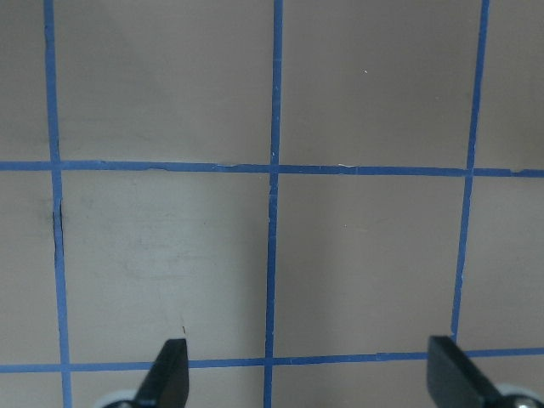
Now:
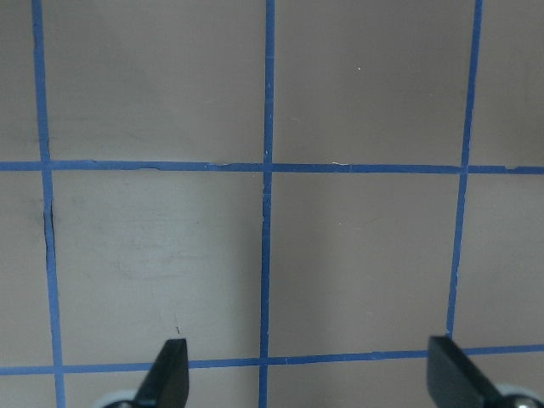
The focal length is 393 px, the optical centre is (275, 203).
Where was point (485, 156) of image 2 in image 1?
[491, 159]
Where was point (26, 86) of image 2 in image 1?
[37, 87]
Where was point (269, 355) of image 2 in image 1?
[274, 356]
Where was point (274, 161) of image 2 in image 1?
[280, 162]
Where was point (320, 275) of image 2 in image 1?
[325, 276]
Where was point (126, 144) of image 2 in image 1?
[134, 145]
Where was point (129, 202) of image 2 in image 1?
[137, 202]
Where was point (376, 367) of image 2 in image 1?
[380, 369]
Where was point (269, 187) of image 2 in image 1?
[275, 188]
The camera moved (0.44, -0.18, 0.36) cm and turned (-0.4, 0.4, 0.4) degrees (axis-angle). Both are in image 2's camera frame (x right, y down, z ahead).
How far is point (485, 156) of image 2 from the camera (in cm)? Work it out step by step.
Match in image 1: (491, 159)
Lens distortion: small
Without the rotation = (491, 159) rotated by (0.4, -0.4, -0.4) degrees = (487, 155)
Shift in x = 487 − 485 = 2 px, too small to triangulate
Estimated depth ≈ 48.0 cm
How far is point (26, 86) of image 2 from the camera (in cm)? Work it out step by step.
Match in image 1: (37, 87)
Lens distortion: small
Without the rotation = (37, 87) rotated by (0.4, -0.4, -0.4) degrees = (32, 85)
Shift in x = 32 − 26 = 6 px, too small to triangulate
Estimated depth ≈ 41.2 cm
